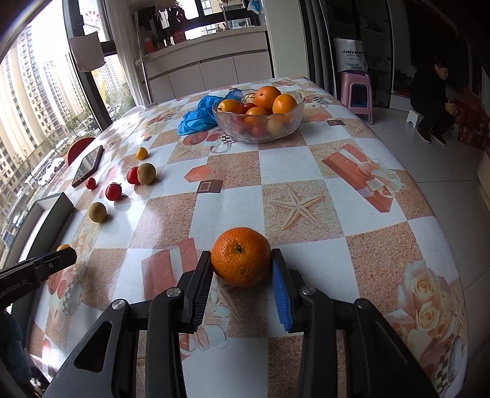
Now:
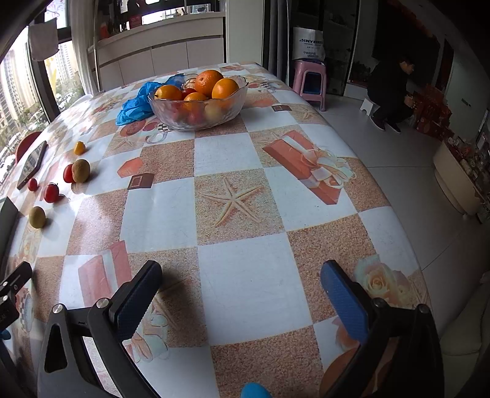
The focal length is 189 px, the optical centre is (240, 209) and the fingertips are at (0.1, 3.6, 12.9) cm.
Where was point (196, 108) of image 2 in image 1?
[260, 121]
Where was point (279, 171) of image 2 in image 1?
[338, 181]
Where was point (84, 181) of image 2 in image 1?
[149, 183]
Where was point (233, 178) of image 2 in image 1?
[298, 187]
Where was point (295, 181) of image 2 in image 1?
[352, 190]
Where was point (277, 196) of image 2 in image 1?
[337, 204]
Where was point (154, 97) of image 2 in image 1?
[218, 110]
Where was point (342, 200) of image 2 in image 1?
[394, 208]
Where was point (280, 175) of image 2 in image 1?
[339, 186]
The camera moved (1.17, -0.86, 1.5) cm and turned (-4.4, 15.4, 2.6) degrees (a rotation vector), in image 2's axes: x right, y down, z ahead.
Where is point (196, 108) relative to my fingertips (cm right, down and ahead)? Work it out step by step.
Same point in image 1: (260, 121)
Lens distortion: too large to triangulate
Estimated depth ≈ 17.0 cm
Right of the camera ≈ -4.5 cm
Down from the camera ≈ -10.4 cm
From the fingertips = (right, down, depth) - fingertips = (-4.5, -10.4, 17.0) - (0.1, 3.6, 12.9) = (-4.6, -14.0, 4.1) cm
Is that point where the fingertips would close? no
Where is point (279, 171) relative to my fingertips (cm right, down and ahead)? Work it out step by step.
Same point in image 1: (338, 181)
Lens distortion: too large to triangulate
Estimated depth ≈ 16.5 cm
Right of the camera = (x - centre x) × depth / focal length = (279 - 240) × 16.5 / 189 = 3.4 cm
Down from the camera = (y - centre y) × depth / focal length = (171 - 209) × 16.5 / 189 = -3.3 cm
From the fingertips = (right, down, depth) - fingertips = (3.4, -3.3, 16.5) - (0.1, 3.6, 12.9) = (3.3, -6.9, 3.6) cm
Is that point where the fingertips would close? no
